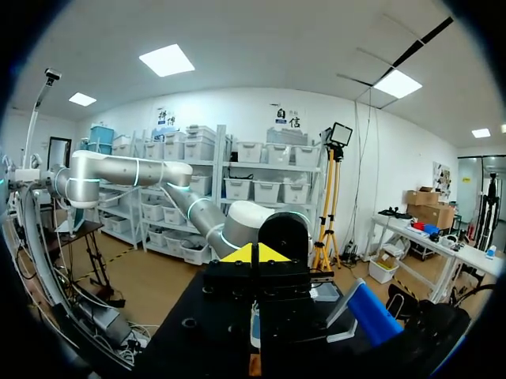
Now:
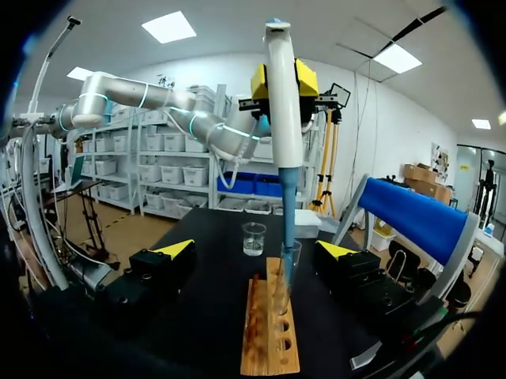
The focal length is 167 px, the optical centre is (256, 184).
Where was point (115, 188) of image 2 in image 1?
[117, 221]
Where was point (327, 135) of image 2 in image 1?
[329, 174]
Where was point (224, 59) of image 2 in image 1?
[224, 94]
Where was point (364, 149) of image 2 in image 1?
[366, 182]
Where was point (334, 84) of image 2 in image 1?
[335, 124]
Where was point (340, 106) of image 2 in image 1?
[342, 145]
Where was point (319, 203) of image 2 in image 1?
[321, 244]
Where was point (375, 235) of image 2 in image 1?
[378, 269]
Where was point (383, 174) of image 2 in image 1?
[386, 204]
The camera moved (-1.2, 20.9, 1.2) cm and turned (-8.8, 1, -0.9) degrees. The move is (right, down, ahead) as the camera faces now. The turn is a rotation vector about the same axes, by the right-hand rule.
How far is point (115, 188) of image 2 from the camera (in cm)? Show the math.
In image 1: (117, 221)
Lens distortion: too large to triangulate
Depth by eye ≈ 206.0 cm
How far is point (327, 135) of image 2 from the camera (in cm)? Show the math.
In image 1: (329, 174)
Lens distortion: too large to triangulate
Depth by eye ≈ 160.5 cm
